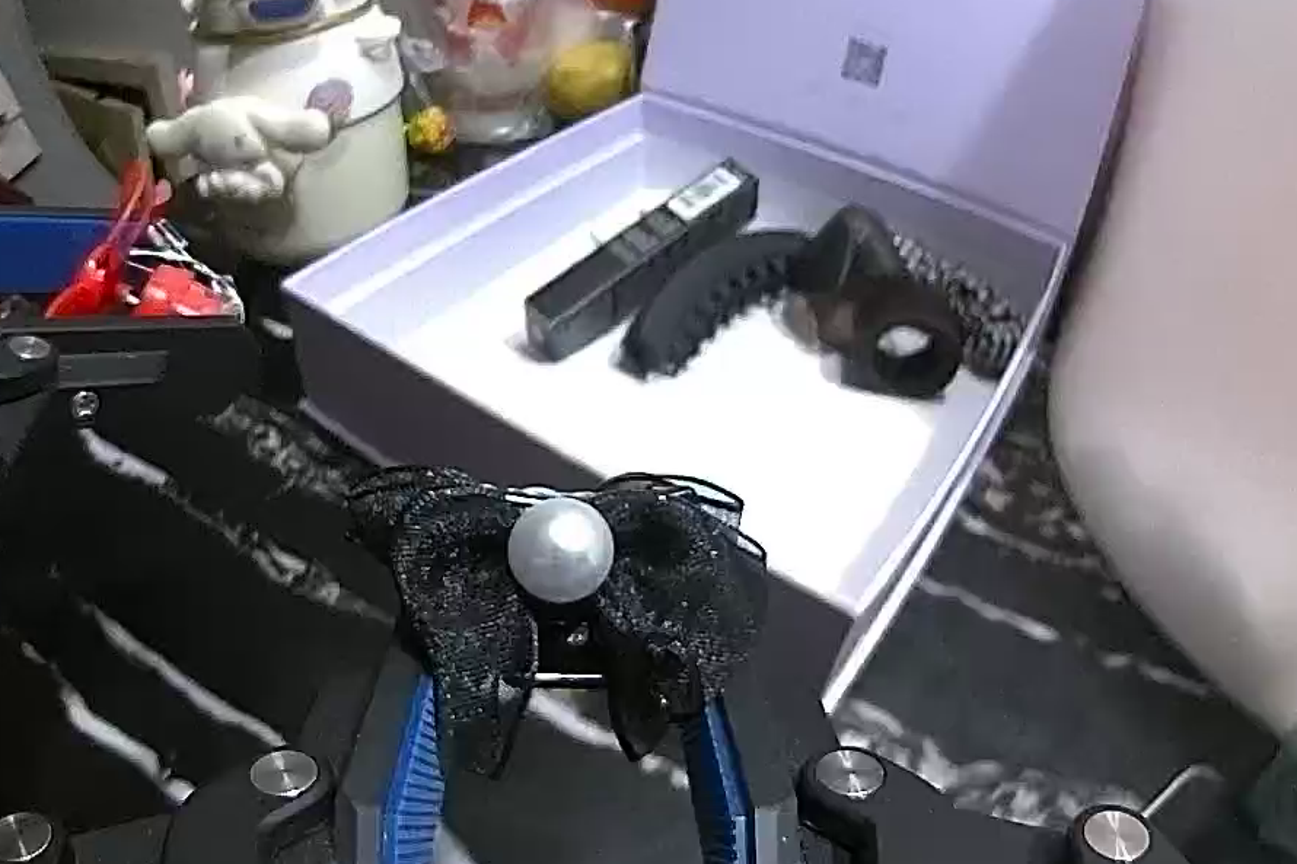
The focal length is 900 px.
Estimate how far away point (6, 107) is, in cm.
83.9
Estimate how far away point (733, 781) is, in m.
0.078
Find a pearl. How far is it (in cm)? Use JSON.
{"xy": [564, 550], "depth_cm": 9.4}
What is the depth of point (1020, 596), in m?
0.269
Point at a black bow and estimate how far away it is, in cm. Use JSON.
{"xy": [669, 621], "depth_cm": 9.5}
